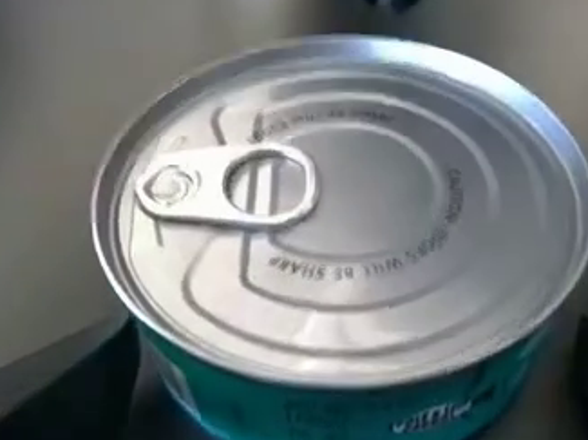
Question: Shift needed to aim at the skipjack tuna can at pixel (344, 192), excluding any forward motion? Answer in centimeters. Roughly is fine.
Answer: 0 to the left / 3 up

